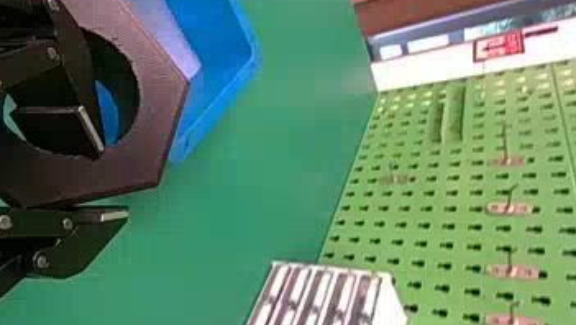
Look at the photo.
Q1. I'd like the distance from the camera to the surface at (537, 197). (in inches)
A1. 29.4 in.

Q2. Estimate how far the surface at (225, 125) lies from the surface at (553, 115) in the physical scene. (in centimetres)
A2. 82.2 cm.

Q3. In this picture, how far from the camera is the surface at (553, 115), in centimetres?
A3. 90.3 cm.

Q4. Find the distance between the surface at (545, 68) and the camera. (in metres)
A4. 1.055 m.

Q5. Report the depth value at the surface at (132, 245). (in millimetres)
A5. 428 mm.

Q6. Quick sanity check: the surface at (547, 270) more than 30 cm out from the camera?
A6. Yes.

